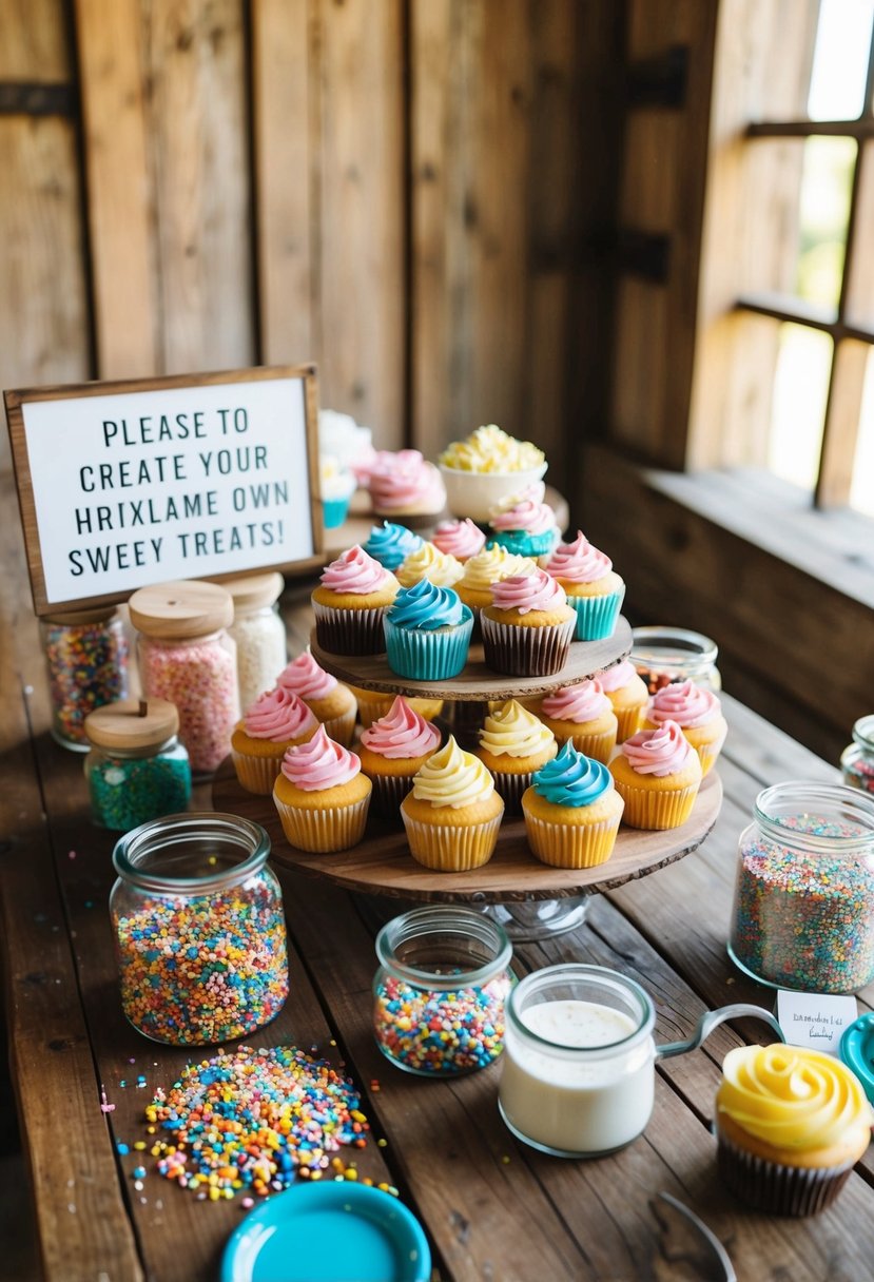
The width of the glass jar at x=199, y=928 is 10 cm.
Edge to edge, the pink frosted cupcake at x=322, y=796 spans 6 cm.
The length of the glass jar with wooden lid at x=190, y=663 is about 13 cm.
The true width of the glass jar with wooden lid at x=190, y=663 is 7 cm.
The cupcake at x=789, y=1127 is roughly 8 cm across.
Judging from the image, the white bowl at x=485, y=488 is about 8 cm long.
Taking its longest dimension, the tiered cupcake stand at x=512, y=860 measures about 30 cm.
